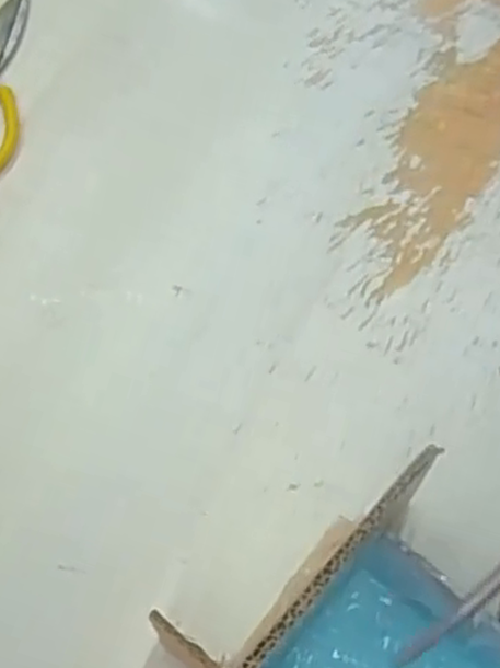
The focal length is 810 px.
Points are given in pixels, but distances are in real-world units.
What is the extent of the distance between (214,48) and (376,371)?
30.6 centimetres

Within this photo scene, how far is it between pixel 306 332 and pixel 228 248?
0.273 ft

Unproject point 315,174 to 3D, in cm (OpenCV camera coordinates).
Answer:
(4.6, -11.2, 58.7)

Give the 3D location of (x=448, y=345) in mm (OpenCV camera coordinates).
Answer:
(123, 8, 519)

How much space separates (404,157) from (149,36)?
0.756 ft

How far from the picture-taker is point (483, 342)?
20.54 inches

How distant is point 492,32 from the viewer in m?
0.654

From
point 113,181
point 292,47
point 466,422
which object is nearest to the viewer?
point 466,422

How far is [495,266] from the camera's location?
54.9 centimetres

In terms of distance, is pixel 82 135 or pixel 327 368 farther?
pixel 82 135

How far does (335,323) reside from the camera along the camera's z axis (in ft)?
1.730

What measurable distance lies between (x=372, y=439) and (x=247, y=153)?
0.759ft

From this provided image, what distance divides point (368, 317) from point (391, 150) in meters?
0.141

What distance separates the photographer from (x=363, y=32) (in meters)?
0.661

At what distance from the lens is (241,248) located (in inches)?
21.89

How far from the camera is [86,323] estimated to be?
0.531m

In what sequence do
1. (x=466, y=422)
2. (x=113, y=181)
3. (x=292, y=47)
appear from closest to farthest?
(x=466, y=422) → (x=113, y=181) → (x=292, y=47)

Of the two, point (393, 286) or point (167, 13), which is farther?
point (167, 13)

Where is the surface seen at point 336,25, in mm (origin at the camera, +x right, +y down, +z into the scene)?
(67, -243, 662)

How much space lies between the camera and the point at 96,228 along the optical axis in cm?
56.0

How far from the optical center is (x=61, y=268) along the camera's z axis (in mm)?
543

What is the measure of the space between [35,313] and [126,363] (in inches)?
2.76

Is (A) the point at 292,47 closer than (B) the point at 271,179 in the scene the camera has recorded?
No
